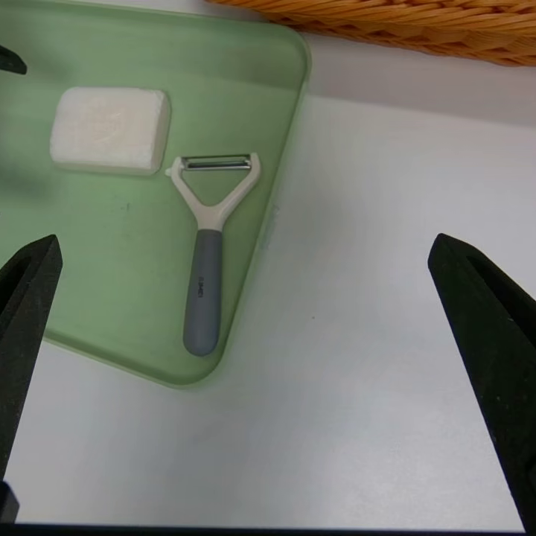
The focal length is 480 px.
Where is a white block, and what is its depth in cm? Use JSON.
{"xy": [110, 127], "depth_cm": 35.0}
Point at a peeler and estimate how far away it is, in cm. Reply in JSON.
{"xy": [202, 306], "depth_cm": 32.2}
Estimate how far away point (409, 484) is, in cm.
29.2
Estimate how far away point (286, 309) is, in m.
0.327
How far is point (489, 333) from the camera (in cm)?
8.7
